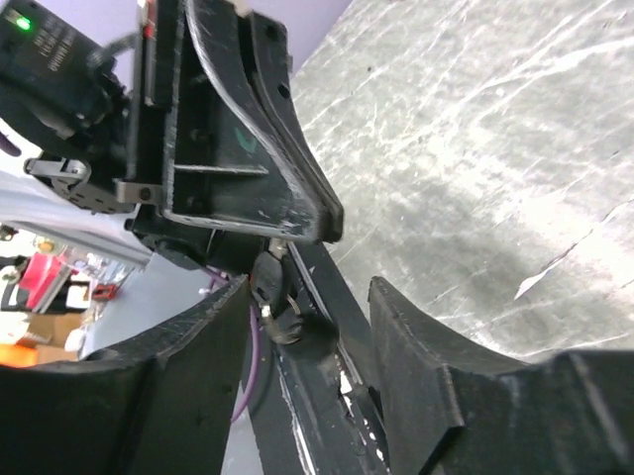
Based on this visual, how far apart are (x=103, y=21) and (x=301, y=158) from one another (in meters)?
0.546

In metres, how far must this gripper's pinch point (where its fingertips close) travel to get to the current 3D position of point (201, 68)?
0.106

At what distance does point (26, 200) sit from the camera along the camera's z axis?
372 mm

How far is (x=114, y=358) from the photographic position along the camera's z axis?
2.78 inches

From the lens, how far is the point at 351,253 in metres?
0.384

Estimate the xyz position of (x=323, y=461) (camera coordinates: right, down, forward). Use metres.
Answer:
(-0.001, 0.181, 0.310)

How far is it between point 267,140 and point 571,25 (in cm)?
30.8

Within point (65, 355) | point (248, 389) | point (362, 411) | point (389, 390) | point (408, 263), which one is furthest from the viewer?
point (65, 355)

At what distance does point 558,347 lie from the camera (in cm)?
23.3

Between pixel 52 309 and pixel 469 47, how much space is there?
174.8cm

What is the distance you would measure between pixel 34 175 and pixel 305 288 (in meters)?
0.251

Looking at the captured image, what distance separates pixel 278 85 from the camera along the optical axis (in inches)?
7.00

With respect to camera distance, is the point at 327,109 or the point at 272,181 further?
the point at 327,109

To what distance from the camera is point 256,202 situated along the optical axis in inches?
6.06

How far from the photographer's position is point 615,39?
28.3cm

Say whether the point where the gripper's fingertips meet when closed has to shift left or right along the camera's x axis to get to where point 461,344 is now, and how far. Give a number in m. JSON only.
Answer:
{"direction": "right", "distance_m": 0.034}

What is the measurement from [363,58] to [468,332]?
1.251 feet

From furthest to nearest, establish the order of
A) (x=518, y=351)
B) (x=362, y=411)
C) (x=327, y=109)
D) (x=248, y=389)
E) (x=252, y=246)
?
(x=327, y=109), (x=252, y=246), (x=248, y=389), (x=362, y=411), (x=518, y=351)

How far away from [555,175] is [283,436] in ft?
1.010

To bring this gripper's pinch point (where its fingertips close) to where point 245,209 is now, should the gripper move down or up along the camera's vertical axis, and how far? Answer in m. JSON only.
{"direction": "up", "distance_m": 0.029}

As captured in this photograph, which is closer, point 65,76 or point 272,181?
point 272,181

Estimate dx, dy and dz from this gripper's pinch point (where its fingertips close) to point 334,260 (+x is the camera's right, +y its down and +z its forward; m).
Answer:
(0.016, 0.007, 0.247)

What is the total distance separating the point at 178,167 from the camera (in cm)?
16.8

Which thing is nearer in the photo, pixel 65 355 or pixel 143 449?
pixel 143 449

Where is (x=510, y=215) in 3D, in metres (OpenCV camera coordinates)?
(0.138, -0.015, 0.286)

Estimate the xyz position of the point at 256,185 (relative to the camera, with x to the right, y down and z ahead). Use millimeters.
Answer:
(-27, -20, 154)

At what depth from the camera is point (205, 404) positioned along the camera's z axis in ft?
0.294
